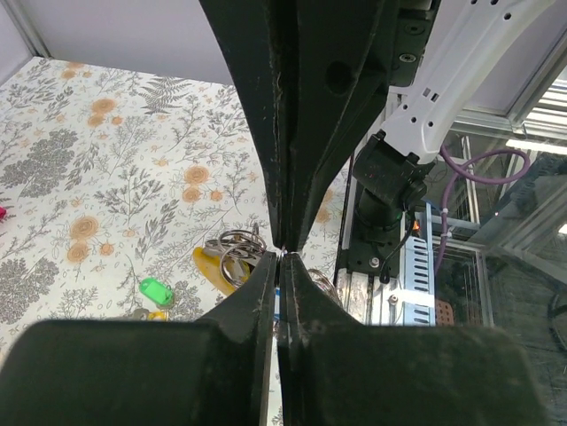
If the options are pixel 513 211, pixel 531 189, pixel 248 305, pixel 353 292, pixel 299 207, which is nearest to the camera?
pixel 248 305

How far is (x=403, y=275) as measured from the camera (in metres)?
0.471

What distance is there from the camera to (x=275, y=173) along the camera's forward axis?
0.398ft

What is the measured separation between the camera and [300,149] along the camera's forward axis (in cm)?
11.2

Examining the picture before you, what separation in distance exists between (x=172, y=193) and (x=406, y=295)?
37.5 cm

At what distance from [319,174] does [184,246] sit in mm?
392

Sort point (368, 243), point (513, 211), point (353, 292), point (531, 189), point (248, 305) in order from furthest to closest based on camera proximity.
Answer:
point (513, 211) > point (531, 189) > point (368, 243) > point (353, 292) > point (248, 305)

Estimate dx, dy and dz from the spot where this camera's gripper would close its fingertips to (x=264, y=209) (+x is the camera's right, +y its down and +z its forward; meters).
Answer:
(-0.029, -0.030, 0.377)

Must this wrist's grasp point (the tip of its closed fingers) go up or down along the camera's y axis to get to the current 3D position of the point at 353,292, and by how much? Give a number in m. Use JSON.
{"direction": "down", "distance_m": 0.080}

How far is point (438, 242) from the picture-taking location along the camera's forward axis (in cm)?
52.4

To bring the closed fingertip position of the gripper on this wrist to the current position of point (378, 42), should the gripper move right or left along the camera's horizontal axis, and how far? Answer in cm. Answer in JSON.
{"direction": "right", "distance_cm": 3.3}

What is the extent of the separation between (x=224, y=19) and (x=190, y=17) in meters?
0.675

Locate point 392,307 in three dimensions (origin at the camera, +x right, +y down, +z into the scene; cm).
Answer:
(13.9, 11.6, 44.5)

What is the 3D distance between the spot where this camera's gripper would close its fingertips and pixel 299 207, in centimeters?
3.2

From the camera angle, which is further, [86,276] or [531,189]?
[531,189]

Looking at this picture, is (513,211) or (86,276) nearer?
(86,276)

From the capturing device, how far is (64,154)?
0.579 m

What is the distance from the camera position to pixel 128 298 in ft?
1.446

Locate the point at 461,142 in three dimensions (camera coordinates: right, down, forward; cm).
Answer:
(33.8, -14.5, 66.0)

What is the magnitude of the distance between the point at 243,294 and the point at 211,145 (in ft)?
1.767

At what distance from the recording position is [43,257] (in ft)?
1.539

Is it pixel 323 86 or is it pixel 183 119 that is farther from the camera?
pixel 183 119

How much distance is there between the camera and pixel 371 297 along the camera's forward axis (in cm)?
45.3

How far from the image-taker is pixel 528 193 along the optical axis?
34.33 inches

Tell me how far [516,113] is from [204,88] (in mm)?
613

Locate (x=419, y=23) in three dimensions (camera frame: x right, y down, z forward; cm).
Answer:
(4.1, -5.9, 10.5)

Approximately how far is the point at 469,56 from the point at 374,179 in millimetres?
156
